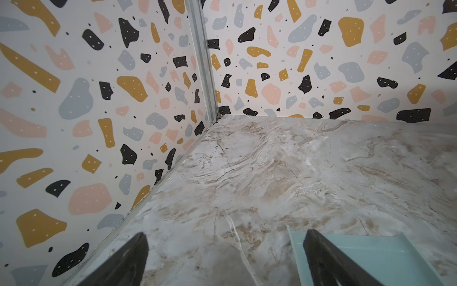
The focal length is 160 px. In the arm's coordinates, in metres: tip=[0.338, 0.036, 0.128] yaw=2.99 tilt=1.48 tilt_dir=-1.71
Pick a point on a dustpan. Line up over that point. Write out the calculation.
Dustpan: at (389, 257)
Spot straight below the gripper: below the picture
Gap right in the picture ≈ 0.171 m
Gap up in the picture ≈ 0.036 m
Picture right, in the arm's axes = (cos(yaw), sin(yaw)) = (cos(2.99), sin(2.99)) = (-0.989, 0.151)
Picture up, in the arm's axes = (-sin(yaw), cos(yaw)) = (-0.151, -0.989)
Move = gap right · picture right + gap up · picture up = 0.171 · (-0.989, 0.151) + 0.036 · (-0.151, -0.989) = (-0.175, -0.010) m
Target = tip + move = (0.338, 0.036) + (-0.175, -0.010) = (0.163, 0.026) m
Distance to move = √((-0.175)² + (-0.010)²) = 0.175 m
Lined up already (within 0.02 m)? 0.175 ≥ 0.02, so no
